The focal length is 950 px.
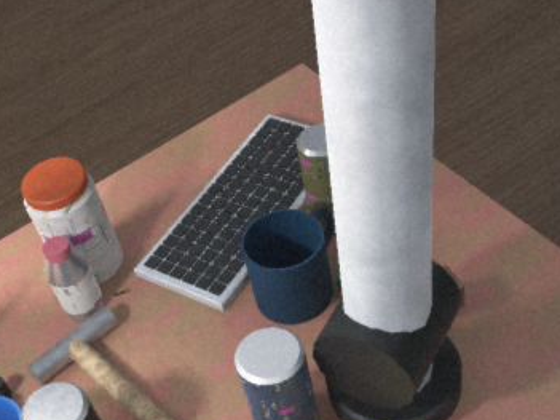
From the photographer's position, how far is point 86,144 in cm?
253.3

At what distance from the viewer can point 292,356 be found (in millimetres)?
861

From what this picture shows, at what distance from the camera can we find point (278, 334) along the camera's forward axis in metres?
0.882

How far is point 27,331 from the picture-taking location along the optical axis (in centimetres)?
109.6

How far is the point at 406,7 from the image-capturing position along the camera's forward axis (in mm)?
599

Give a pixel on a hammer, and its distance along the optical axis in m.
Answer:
(122,390), 0.983 m
